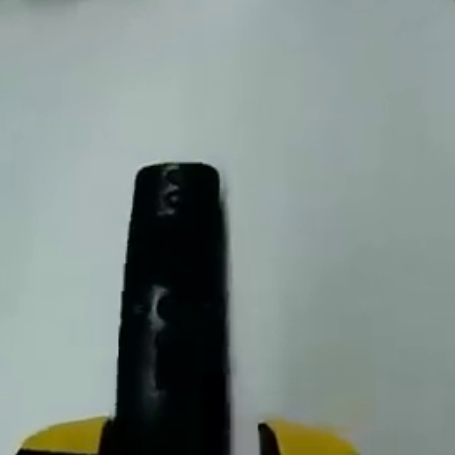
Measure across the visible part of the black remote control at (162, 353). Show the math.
Physical span ~ 3.6 cm
Edges: (119, 353), (225, 353)
Apparent span = 225 - 119 = 106 px
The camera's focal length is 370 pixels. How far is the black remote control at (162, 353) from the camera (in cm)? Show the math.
Depth = focal length * physical span / apparent span = 370 * 3.6 / 106 = 12.6 cm
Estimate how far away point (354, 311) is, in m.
0.15
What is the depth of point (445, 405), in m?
0.13
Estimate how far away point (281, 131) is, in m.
0.20
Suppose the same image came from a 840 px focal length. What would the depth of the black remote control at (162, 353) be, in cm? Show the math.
Depth = focal length * physical span / apparent span = 840 * 3.6 / 106 = 28.5 cm
